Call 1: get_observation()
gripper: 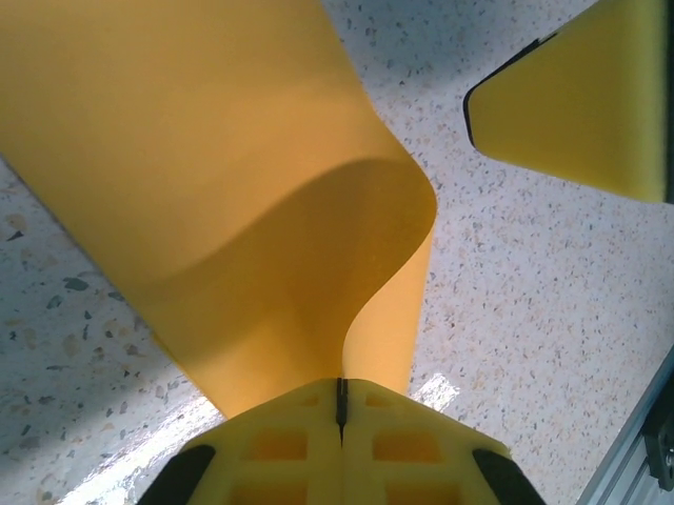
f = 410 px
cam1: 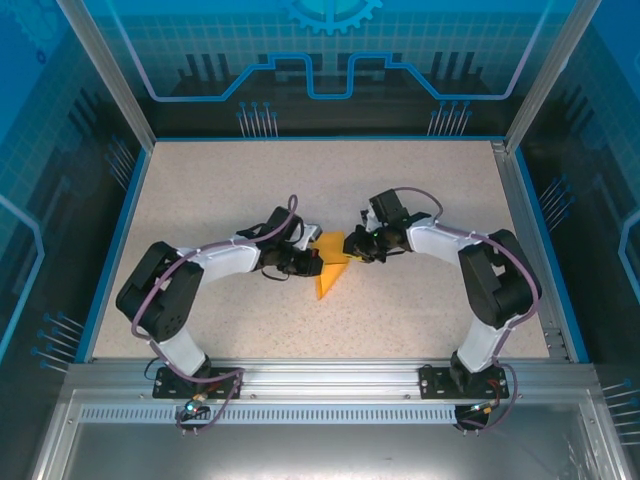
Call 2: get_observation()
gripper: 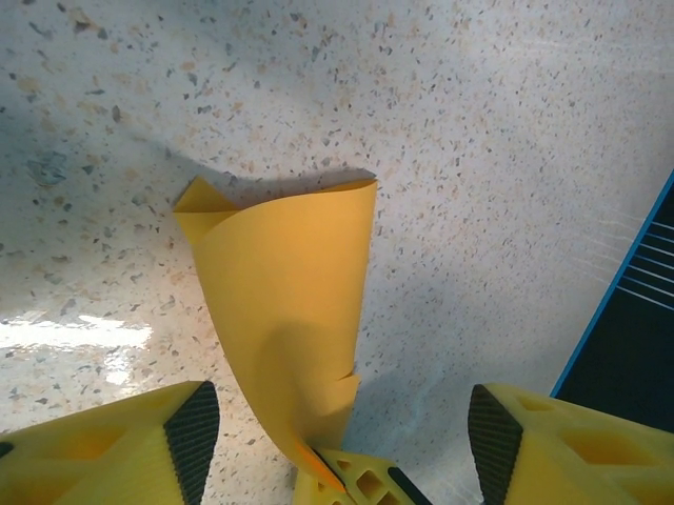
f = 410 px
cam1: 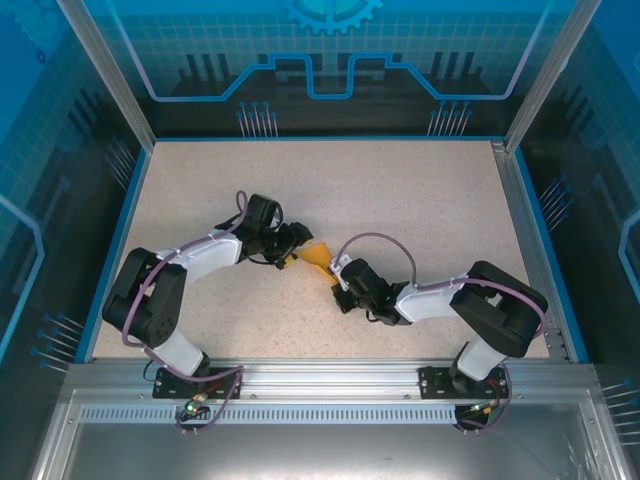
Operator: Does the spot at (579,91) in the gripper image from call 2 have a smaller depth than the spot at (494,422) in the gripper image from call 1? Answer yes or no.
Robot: no
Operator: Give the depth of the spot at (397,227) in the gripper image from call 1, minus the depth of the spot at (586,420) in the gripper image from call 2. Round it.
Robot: 3 inches
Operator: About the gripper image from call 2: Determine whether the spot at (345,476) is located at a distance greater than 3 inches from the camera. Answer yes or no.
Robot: yes
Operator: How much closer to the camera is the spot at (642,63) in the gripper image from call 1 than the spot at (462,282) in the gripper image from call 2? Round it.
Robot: 8 inches
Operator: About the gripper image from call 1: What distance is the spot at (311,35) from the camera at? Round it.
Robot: roughly 5 inches
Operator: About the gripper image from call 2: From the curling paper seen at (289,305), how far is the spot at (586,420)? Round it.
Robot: roughly 4 inches
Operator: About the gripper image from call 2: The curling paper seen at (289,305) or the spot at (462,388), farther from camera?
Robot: the spot at (462,388)
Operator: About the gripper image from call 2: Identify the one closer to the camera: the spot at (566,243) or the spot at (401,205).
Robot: the spot at (401,205)
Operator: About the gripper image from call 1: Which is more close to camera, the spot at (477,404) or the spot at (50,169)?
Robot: the spot at (50,169)
